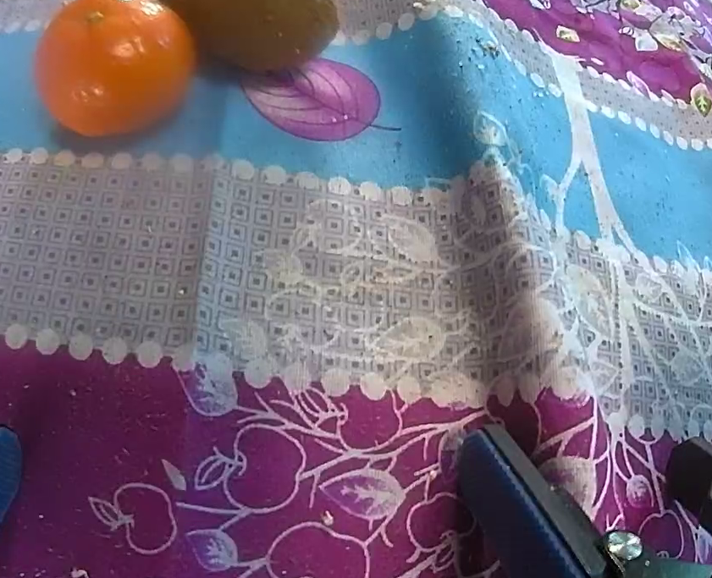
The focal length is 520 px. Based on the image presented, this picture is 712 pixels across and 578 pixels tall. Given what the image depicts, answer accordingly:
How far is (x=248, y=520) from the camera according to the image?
0.101 m

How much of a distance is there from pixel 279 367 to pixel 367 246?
0.040 meters

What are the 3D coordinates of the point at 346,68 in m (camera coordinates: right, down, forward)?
(0.000, -0.073, 0.163)

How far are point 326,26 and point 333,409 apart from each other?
108mm

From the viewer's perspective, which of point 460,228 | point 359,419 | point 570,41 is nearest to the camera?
point 359,419

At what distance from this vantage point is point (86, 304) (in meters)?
0.112

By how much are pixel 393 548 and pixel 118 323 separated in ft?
0.269

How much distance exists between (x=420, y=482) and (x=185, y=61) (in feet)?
0.394

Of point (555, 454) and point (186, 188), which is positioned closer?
point (555, 454)

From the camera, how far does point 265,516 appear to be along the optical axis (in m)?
0.103

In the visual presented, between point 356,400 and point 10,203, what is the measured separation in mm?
106

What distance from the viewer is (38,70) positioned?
0.367 feet

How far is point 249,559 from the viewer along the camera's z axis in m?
0.098

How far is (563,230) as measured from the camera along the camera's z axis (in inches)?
5.99

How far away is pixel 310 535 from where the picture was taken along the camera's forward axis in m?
0.103

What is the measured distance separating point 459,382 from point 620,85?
0.164 meters

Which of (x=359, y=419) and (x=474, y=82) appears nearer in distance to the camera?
(x=359, y=419)

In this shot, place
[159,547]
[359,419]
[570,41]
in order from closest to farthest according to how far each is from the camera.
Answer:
1. [159,547]
2. [359,419]
3. [570,41]

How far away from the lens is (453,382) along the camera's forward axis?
0.125m

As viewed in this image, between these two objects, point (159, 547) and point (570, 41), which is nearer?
point (159, 547)

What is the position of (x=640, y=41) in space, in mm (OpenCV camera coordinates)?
(156, -123, 219)

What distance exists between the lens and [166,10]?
0.120 meters

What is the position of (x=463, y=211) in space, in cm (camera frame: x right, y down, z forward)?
(3.0, -2.1, 13.8)
